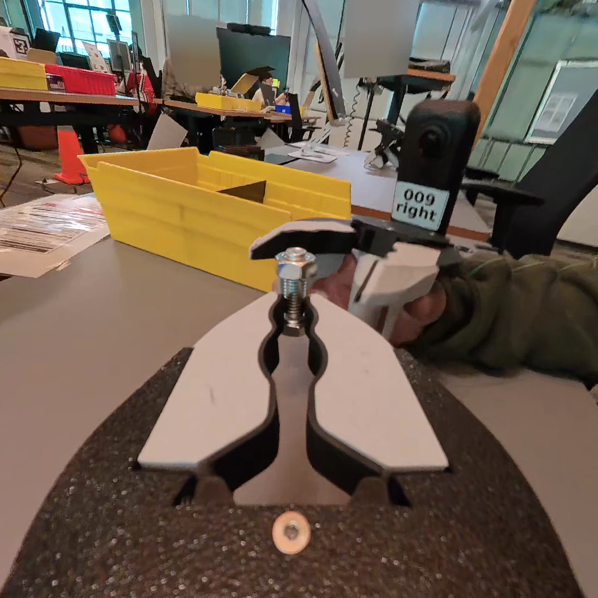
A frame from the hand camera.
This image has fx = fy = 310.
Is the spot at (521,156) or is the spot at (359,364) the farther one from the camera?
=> The spot at (521,156)
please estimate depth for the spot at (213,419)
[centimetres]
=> 6.9 cm
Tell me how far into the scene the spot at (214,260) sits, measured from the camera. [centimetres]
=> 36.5 cm
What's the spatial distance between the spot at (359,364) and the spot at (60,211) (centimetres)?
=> 58.5 cm
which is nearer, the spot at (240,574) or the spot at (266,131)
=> The spot at (240,574)
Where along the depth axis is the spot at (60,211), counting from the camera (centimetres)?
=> 48.7 cm
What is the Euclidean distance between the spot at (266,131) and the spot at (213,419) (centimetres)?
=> 454.7 cm
